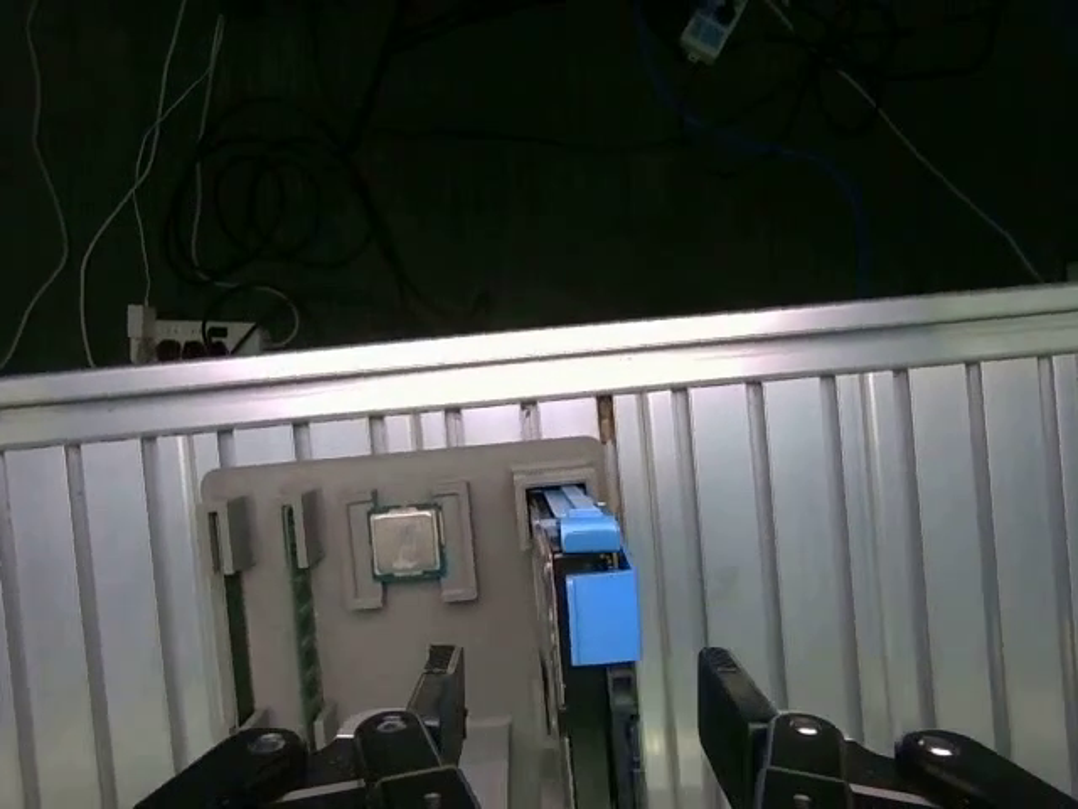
> Before I do anything, I need to know how wide the processor chip is. (in inches)
1.3 in
